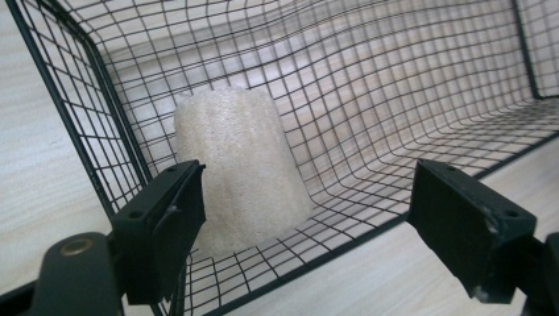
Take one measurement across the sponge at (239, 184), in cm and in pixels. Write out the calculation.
Physical span ≈ 7.3 cm
Edges: (205, 93), (261, 241)
Span in pixels = sqrt((261 - 205)^2 + (241 - 93)^2) = 158 px
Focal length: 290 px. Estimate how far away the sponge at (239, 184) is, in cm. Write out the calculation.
Distance = focal length * physical span / span in pixels = 290 * 7.3 / 158 = 13.4 cm
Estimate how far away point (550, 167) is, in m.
0.294
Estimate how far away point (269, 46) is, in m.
0.202
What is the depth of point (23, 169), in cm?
16.0
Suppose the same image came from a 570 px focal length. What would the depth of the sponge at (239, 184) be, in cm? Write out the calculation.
Distance = focal length * physical span / span in pixels = 570 * 7.3 / 158 = 26.3 cm
